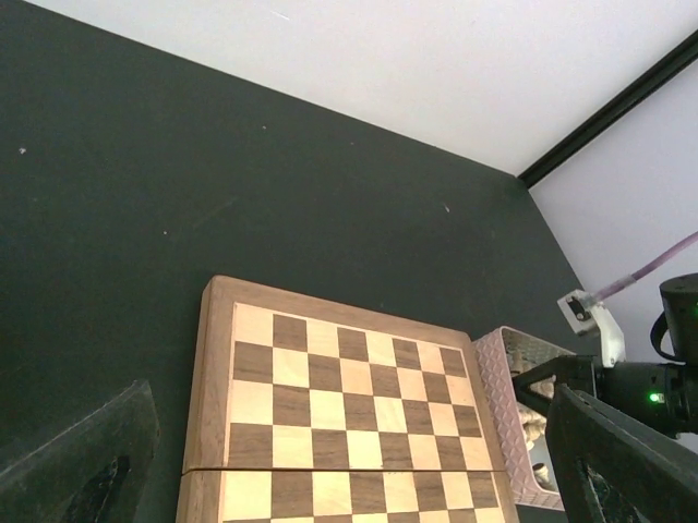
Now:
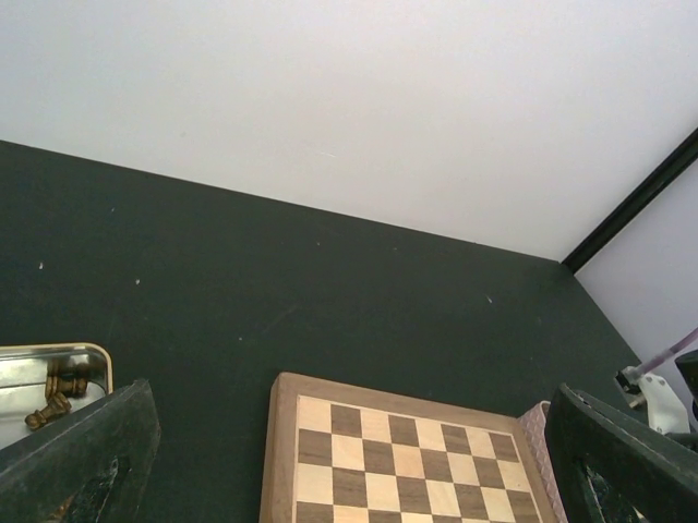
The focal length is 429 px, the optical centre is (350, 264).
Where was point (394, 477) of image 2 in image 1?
[340, 394]
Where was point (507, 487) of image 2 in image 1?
[454, 402]
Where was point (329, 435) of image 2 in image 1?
[270, 348]
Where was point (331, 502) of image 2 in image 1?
[270, 422]
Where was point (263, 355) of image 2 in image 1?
[193, 254]
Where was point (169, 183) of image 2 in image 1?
[67, 25]
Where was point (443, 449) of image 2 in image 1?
[393, 364]
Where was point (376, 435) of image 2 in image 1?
[323, 349]
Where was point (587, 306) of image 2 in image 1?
[537, 224]
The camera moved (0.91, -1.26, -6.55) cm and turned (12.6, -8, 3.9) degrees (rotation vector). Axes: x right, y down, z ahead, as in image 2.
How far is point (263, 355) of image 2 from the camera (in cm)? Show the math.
Match in image 1: (193, 254)
Lens distortion: small
Without the rotation = (193, 254) rotated by (-12.6, 8, -3.9) degrees = (258, 357)
Parallax in x = 258 − 263 = -5 px, too small to triangulate
Depth by eye ≈ 43.7 cm
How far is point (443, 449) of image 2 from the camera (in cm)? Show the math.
Match in image 1: (393, 364)
Lens distortion: small
Without the rotation = (393, 364) rotated by (-12.6, 8, -3.9) degrees = (472, 469)
Parallax in x = 472 − 443 = 29 px
Pixels from centre = 472 − 350 = 122 px
Depth = (focal length × move right − pixels from centre × move ahead) / parallax = (429 × 0.91 − 122 × (-6.55)) / 29 = (390.39 − (-799.1)) / 29 = 1189.49 / 29 = 41.0 cm
